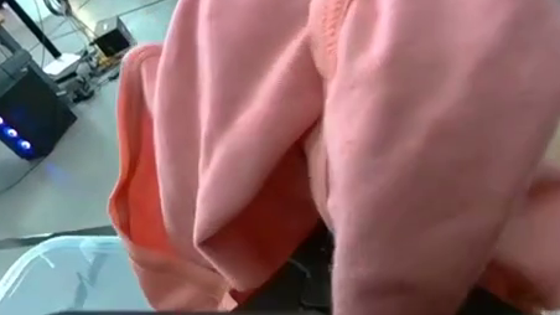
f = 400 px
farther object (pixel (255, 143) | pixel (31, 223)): Pixel (31, 223)
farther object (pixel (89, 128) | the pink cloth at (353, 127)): Pixel (89, 128)
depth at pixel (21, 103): 302.0cm
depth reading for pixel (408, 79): 6.2cm
